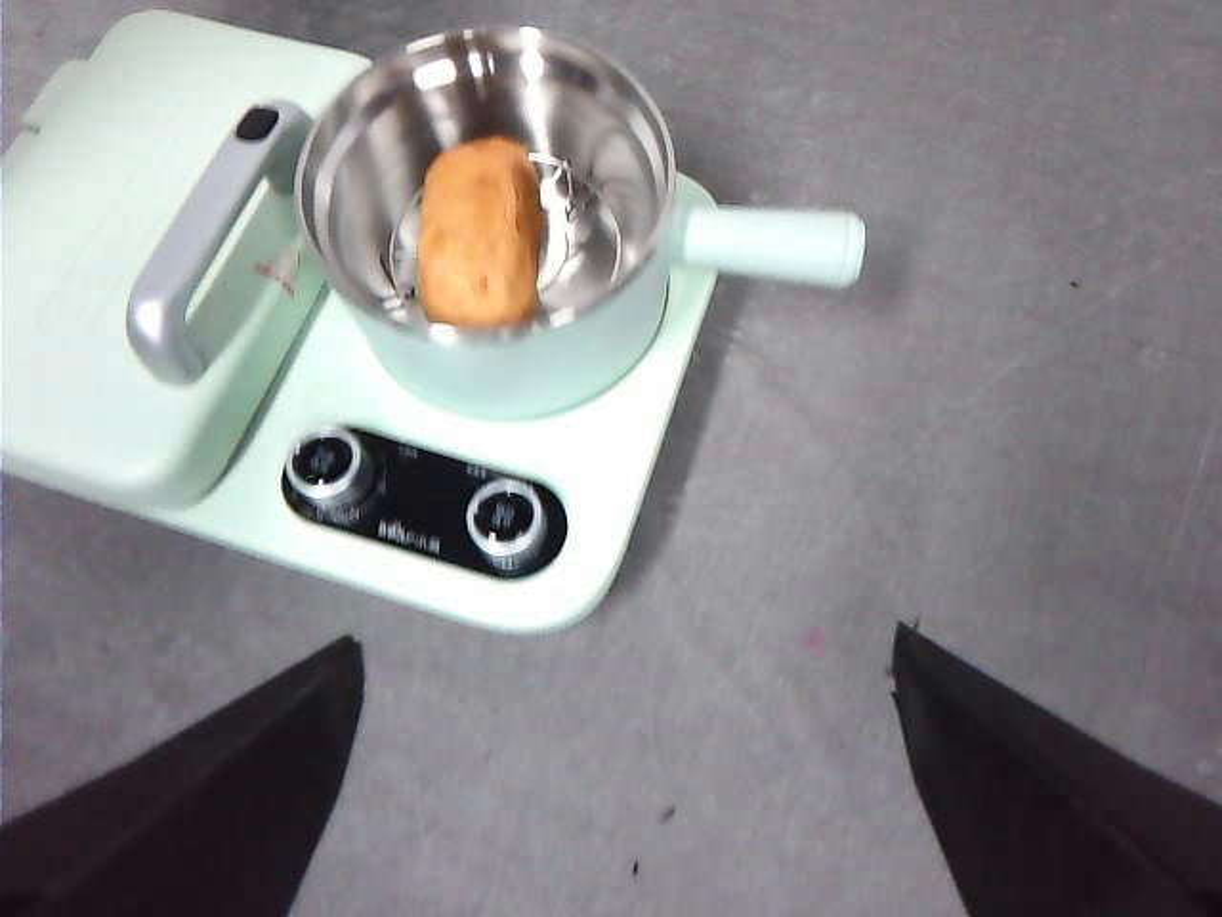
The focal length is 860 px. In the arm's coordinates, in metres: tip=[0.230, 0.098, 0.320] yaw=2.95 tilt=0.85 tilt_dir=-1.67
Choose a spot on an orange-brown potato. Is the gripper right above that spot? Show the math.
Orange-brown potato: at (482, 214)
Where the gripper would land: (683, 822)
Gap right in the picture ~ -0.073 m
Gap up in the picture ~ 0.213 m
Picture right, in the arm's axes = (cos(yaw), sin(yaw)) = (cos(2.95), sin(2.95)) = (-0.982, 0.190)
Picture up, in the arm's axes = (-sin(yaw), cos(yaw)) = (-0.190, -0.982)
Move = gap right * picture right + gap up * picture up = -0.073 * (-0.982, 0.190) + 0.213 * (-0.190, -0.982) = (0.031, -0.223) m
Target = tip + move = (0.230, 0.098) + (0.031, -0.223) = (0.261, -0.125) m
Distance to move = sqrt(0.031**2 + (-0.223)**2) = 0.225 m
Lined up (within 0.02 m)? 0.225 >= 0.02, so no
